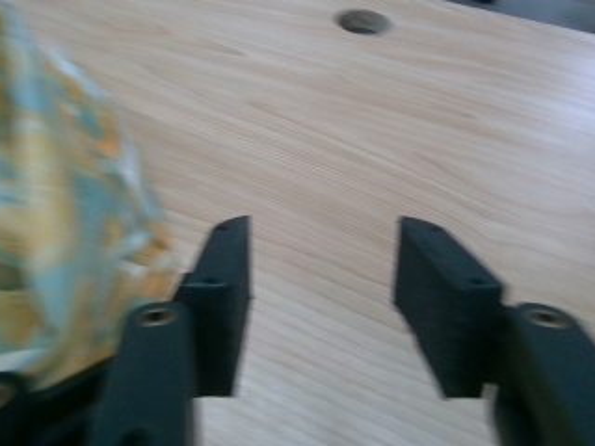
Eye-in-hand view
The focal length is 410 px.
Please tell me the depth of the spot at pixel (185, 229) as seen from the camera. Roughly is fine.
Depth: 0.20 meters.
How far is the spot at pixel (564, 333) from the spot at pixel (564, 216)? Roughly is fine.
The distance is about 0.19 meters.
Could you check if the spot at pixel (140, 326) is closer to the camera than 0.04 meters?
no
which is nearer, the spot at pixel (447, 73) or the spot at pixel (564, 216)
The spot at pixel (564, 216), I think.
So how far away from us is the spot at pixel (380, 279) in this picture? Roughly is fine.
Looks like 0.19 meters.
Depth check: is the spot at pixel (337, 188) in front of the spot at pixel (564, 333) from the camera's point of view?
no
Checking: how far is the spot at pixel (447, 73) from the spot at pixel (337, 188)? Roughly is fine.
It comes to 0.16 meters.
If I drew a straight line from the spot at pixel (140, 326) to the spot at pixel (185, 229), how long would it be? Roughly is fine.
~0.14 meters
